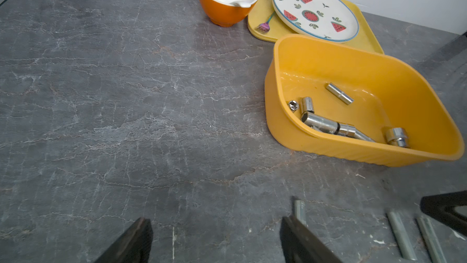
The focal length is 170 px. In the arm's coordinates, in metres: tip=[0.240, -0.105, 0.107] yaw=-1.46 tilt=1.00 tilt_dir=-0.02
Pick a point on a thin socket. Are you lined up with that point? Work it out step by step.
Thin socket: at (334, 90)
Where the gripper would land, going straight down: (196, 228)
Error right in the image ≈ 0.229 m
Error up in the image ≈ 0.197 m
Image right, in the arm's axes = (cos(yaw), sin(yaw)) = (cos(-1.46), sin(-1.46)) = (0.111, -0.994)
Image up, in the arm's axes = (-sin(yaw), cos(yaw)) = (0.994, 0.111)
Move = error right * image right + error up * image up = 0.229 * (0.111, -0.994) + 0.197 * (0.994, 0.111) = (0.221, -0.206) m
Target = tip + move = (0.240, -0.105) + (0.221, -0.206) = (0.461, -0.311) m
Distance to move = sqrt(0.221^2 + (-0.206)^2) = 0.302 m
Lined up (within 0.02 m)? 0.302 >= 0.02, so no
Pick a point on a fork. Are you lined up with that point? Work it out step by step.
Fork: at (263, 28)
Where the gripper would land, going straight down: (196, 228)
Error right in the image ≈ 0.117 m
Error up in the image ≈ 0.332 m
Image right, in the arm's axes = (cos(yaw), sin(yaw)) = (cos(-1.46), sin(-1.46)) = (0.111, -0.994)
Image up, in the arm's axes = (-sin(yaw), cos(yaw)) = (0.994, 0.111)
Move = error right * image right + error up * image up = 0.117 * (0.111, -0.994) + 0.332 * (0.994, 0.111) = (0.343, -0.079) m
Target = tip + move = (0.240, -0.105) + (0.343, -0.079) = (0.583, -0.184) m
Distance to move = sqrt(0.343^2 + (-0.079)^2) = 0.352 m
Lined up (within 0.02 m)? 0.352 >= 0.02, so no
